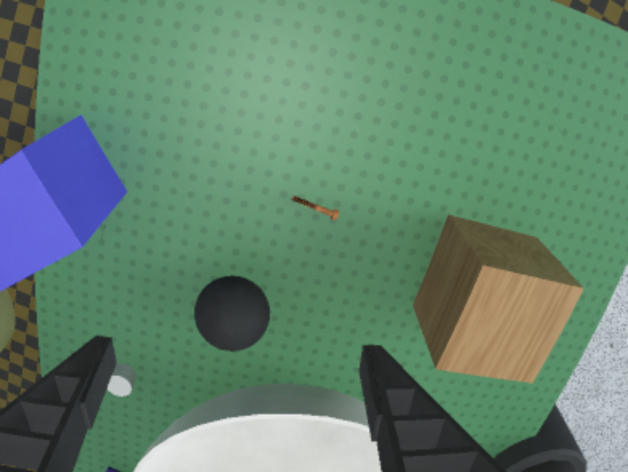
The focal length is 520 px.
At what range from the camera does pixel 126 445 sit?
0.339 metres

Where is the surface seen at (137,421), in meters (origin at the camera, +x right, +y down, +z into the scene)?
(-0.119, 0.128, 0.328)

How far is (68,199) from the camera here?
0.662 feet

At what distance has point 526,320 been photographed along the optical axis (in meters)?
0.234

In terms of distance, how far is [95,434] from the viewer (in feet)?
1.096

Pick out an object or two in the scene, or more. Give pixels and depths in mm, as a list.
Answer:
- block (37, 204): 190 mm
- bolt (317, 207): 264 mm
- cap (122, 379): 297 mm
- cube (493, 301): 228 mm
- ball (232, 313): 250 mm

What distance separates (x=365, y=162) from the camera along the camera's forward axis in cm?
25.9

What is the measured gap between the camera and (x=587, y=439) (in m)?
1.660

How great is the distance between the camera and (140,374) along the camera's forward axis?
0.311 metres

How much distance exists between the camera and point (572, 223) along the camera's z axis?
27.8 centimetres

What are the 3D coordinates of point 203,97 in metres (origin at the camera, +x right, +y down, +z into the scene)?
(-0.053, -0.067, 0.242)
